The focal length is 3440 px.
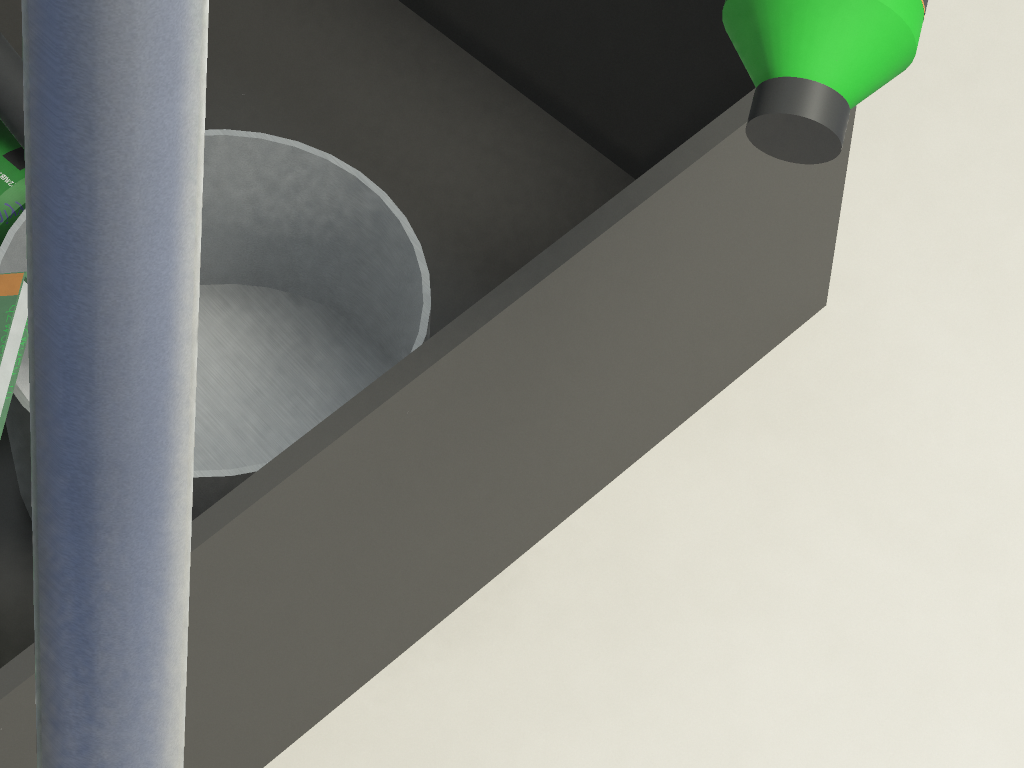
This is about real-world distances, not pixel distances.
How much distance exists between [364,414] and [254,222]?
22.8cm

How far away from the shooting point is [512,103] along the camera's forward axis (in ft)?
4.944

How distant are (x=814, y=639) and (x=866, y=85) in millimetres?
348

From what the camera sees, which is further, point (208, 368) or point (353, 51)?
point (353, 51)

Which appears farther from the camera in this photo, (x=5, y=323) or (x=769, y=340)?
(x=769, y=340)

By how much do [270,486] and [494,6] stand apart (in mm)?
375

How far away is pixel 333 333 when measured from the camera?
1.420 meters

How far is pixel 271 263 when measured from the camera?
1.421m

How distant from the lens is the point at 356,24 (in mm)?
1533

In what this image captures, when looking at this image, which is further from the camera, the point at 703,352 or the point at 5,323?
the point at 703,352

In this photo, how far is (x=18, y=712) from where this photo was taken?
113.6 cm

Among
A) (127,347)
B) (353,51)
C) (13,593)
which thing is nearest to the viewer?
(127,347)

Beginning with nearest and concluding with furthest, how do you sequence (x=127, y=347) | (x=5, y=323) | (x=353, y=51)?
(x=127, y=347) → (x=5, y=323) → (x=353, y=51)

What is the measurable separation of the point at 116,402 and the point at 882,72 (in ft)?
1.113

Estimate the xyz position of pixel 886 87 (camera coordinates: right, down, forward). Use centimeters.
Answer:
(16.6, -13.1, 152.1)

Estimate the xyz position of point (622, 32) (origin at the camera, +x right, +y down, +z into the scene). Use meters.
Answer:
(0.046, -0.145, 1.422)

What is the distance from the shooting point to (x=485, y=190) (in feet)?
4.844

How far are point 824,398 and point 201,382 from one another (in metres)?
0.256

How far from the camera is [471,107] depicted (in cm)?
150.5

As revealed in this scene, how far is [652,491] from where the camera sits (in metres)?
1.386

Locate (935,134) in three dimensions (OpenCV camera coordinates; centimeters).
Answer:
(18.5, -10.9, 150.5)

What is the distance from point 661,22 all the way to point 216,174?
19.0 centimetres

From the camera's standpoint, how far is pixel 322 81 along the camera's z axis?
4.962 ft
